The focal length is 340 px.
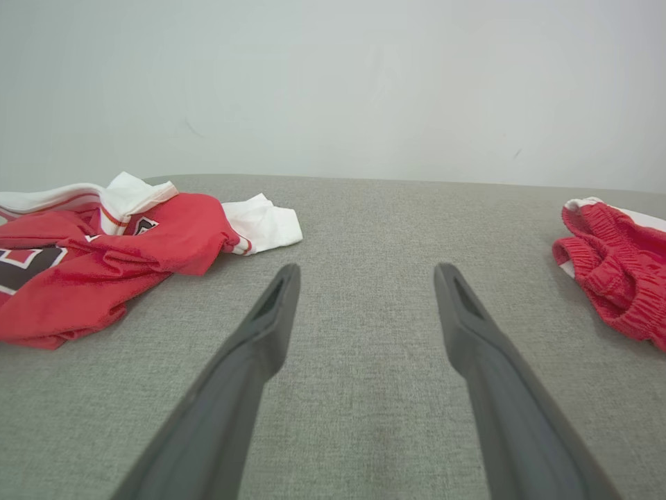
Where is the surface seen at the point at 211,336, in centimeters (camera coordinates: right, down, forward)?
(-7.1, 5.0, 20.6)

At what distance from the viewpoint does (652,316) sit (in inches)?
6.74

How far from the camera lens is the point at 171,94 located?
1.744 ft

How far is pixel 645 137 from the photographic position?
518 millimetres

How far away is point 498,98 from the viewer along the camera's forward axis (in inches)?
19.90

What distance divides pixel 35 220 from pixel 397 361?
0.27 meters

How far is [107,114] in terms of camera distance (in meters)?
0.55

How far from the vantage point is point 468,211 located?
32.4 centimetres

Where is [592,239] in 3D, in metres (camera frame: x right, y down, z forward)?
(0.183, -0.007, 0.222)

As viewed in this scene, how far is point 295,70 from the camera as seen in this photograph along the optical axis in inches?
19.80

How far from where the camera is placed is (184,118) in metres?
0.55

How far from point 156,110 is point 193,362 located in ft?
1.63

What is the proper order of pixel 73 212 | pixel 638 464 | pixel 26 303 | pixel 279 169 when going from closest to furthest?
1. pixel 638 464
2. pixel 26 303
3. pixel 73 212
4. pixel 279 169

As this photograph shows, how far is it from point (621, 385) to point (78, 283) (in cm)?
32.3

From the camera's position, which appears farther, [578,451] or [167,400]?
[167,400]

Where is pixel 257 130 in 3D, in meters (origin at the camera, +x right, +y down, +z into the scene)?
(-0.123, -0.194, 0.551)

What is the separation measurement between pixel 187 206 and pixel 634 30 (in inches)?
25.90

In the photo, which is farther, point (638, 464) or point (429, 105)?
point (429, 105)

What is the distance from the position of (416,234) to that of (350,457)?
181mm

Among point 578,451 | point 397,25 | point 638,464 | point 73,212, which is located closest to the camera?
point 578,451

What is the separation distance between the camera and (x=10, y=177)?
61.8 cm

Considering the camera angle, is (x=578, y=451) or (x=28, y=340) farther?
(x=28, y=340)

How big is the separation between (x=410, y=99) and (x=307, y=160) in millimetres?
193
